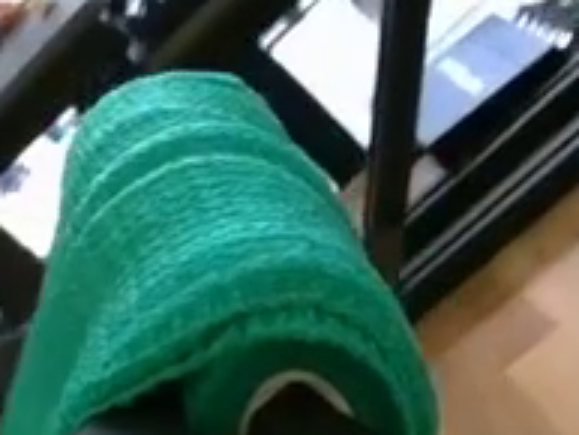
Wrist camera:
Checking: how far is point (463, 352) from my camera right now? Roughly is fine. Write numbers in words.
fifty-six centimetres
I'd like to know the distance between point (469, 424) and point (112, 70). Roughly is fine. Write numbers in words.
fifty-three centimetres
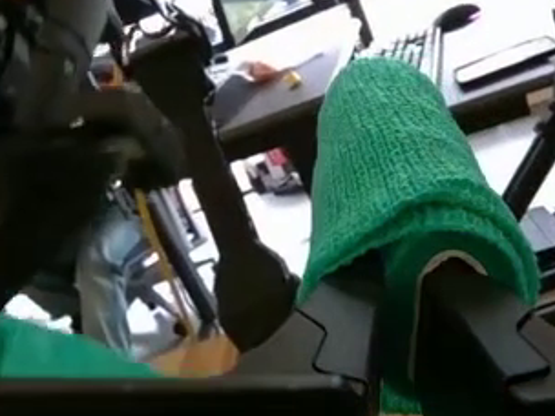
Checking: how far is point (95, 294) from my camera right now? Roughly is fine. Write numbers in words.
two hundred thirty-two centimetres
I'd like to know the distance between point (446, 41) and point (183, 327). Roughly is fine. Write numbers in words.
one hundred seventy-five centimetres
